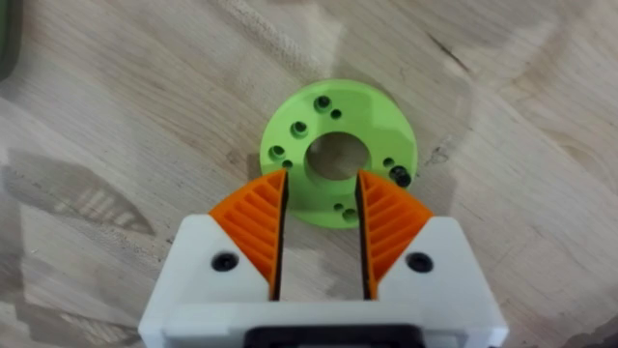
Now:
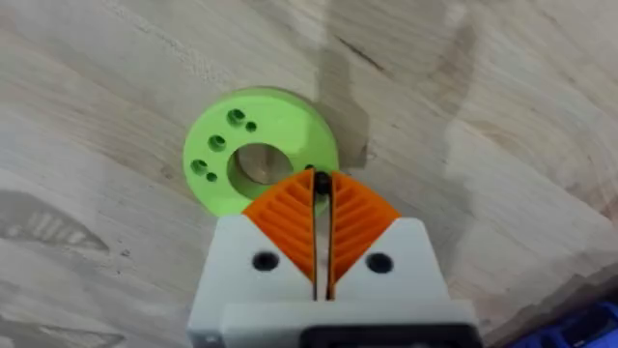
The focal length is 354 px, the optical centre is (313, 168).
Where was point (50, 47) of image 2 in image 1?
[144, 20]
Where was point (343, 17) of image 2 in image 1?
[438, 16]
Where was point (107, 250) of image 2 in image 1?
[153, 235]
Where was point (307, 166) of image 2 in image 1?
[385, 160]
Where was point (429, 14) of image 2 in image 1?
[522, 20]
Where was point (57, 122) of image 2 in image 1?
[133, 96]
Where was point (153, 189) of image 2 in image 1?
[214, 174]
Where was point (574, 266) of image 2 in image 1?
out of view
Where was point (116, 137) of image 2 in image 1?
[189, 117]
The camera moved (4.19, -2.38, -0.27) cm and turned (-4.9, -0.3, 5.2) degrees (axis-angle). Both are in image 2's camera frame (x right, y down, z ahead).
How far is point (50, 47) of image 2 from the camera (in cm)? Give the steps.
Same point in image 1: (144, 20)
Lens distortion: small
Corrected for the turn = (144, 20) rotated by (4.9, 0.3, -5.2) degrees = (125, 0)
Shift in x = 125 - 50 = 75 px
Pixels from centre = 125 - 313 = -188 px
Depth = (focal length × move right - pixels from centre × move ahead) / shift = (354 × 4.19 - (-188) × (-0.27)) / 75 = (1483.26 - 50.76) / 75 = 1432.5 / 75 = 19.1 cm
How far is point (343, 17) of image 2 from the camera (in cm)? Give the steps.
Same point in image 1: (438, 16)
Lens distortion: small
Corrected for the turn = (438, 16) rotated by (4.9, 0.3, -5.2) degrees = (429, -33)
Shift in x = 429 - 343 = 86 px
Pixels from centre = 429 - 313 = 116 px
Depth = (focal length × move right - pixels from centre × move ahead) / shift = (354 × 4.19 - 116 × (-0.27)) / 86 = (1483.26 - (-31.32)) / 86 = 1514.58 / 86 = 17.6 cm
